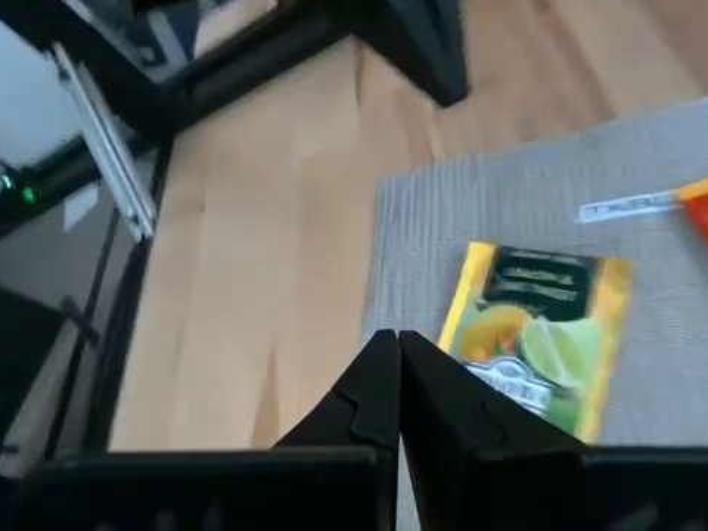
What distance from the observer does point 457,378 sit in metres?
0.079

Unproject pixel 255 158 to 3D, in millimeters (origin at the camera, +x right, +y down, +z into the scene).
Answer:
(-71, -78, 348)

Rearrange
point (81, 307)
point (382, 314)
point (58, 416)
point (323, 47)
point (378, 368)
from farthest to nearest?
point (81, 307) > point (58, 416) > point (323, 47) > point (382, 314) > point (378, 368)

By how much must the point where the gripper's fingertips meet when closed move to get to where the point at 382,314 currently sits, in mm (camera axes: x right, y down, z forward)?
(2, 5, 119)

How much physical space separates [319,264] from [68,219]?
8.857 feet

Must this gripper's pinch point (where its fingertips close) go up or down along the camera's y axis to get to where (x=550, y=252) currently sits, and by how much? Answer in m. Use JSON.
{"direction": "up", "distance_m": 0.024}

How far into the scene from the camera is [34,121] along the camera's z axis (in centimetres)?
224.2

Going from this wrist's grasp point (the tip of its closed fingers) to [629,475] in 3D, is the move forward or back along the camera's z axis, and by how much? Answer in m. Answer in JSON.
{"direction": "back", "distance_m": 0.074}

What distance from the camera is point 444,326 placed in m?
0.208

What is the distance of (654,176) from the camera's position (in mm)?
194

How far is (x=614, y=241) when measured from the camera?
18.9 cm

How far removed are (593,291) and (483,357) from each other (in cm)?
5.0

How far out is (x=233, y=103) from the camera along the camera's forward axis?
406 millimetres

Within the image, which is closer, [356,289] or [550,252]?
[550,252]

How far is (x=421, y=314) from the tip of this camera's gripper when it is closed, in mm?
110

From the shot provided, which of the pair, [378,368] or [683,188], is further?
[683,188]

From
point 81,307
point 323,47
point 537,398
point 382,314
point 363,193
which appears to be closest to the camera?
point 537,398

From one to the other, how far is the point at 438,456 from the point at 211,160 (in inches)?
13.82

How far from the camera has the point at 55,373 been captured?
185.9 centimetres

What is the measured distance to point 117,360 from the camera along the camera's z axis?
0.316 meters

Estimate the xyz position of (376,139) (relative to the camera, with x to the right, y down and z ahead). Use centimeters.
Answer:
(1.4, -7.7, 29.1)

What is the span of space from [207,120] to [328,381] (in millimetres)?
287

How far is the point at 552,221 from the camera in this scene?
0.680 feet

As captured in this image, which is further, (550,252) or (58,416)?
(58,416)

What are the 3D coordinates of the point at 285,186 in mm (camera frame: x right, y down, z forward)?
(-45, -52, 314)

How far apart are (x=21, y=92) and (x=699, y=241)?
2.664 metres

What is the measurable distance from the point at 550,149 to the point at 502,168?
24 mm
